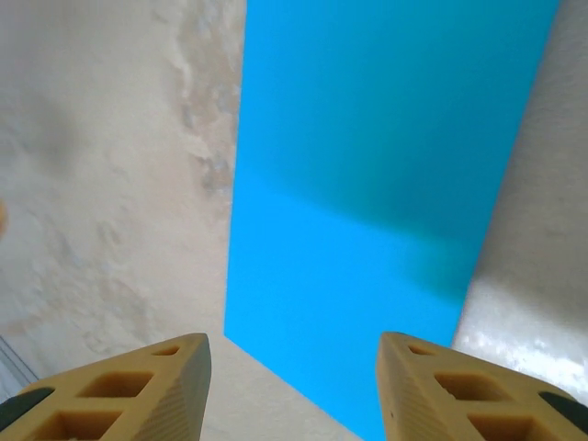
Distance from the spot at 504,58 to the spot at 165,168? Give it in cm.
15.5 cm
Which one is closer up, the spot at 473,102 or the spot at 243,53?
the spot at 473,102
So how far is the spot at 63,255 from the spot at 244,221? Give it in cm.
23.2 cm
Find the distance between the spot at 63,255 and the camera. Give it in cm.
30.9 cm
